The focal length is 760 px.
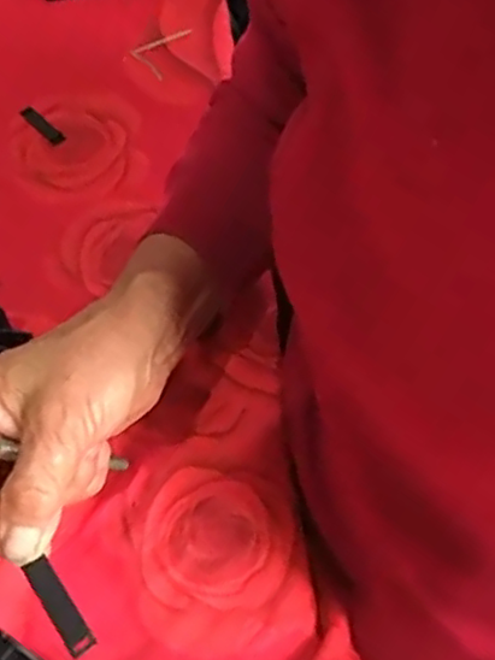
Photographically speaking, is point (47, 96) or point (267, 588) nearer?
point (267, 588)

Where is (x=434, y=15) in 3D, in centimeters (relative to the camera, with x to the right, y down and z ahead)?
(5.1, -8.6, 20.8)

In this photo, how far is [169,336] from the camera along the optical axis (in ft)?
1.082

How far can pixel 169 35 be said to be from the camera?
2.008 feet

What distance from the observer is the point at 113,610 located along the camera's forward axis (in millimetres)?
353

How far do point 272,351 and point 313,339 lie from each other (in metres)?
0.118

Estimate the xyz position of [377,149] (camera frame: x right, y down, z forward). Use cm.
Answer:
(4.2, -5.8, 24.5)

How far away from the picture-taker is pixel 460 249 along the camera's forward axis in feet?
0.749

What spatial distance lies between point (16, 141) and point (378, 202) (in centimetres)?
37.2

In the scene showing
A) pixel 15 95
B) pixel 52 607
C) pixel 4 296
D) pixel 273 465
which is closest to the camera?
pixel 52 607

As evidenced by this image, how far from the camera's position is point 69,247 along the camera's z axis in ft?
1.602

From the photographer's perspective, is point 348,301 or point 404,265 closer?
point 404,265

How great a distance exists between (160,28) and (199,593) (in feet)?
1.483

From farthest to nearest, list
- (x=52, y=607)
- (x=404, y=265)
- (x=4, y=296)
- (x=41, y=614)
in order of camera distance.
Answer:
(x=4, y=296)
(x=41, y=614)
(x=52, y=607)
(x=404, y=265)

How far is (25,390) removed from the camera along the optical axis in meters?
0.290

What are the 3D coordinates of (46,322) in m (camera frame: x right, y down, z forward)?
(-0.124, -0.005, 0.463)

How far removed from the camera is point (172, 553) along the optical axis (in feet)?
1.216

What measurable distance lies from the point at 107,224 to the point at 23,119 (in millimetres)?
126

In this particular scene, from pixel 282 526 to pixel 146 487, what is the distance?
0.072 m

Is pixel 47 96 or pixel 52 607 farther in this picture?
pixel 47 96

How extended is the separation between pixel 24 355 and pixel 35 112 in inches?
12.53

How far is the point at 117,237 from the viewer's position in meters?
0.493

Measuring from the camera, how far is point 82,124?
0.554 m
